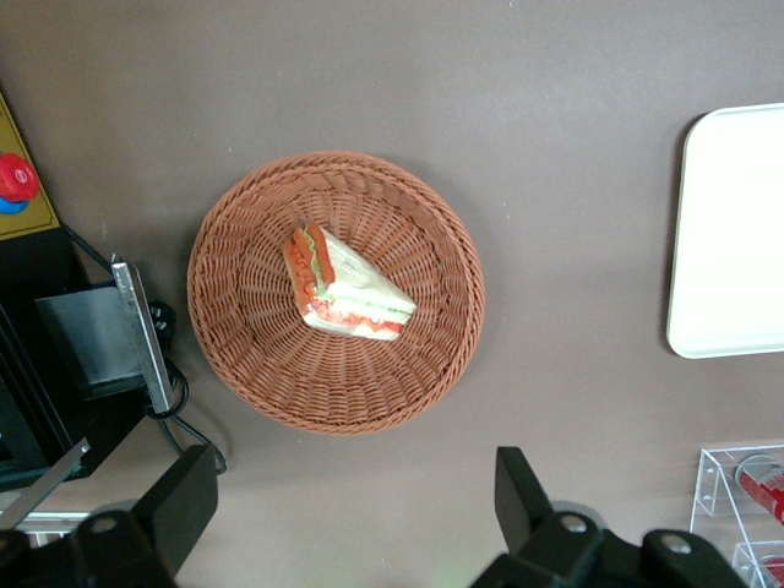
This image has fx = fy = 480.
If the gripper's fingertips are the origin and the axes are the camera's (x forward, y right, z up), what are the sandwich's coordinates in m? 0.228, -0.030, 0.062
